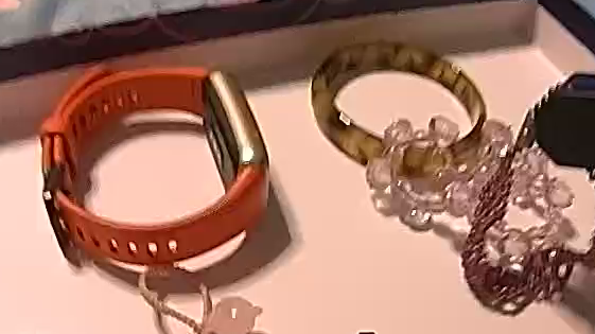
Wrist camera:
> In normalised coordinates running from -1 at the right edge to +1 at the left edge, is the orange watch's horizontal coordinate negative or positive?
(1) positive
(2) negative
1
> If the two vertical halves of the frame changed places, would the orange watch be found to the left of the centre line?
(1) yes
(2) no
2
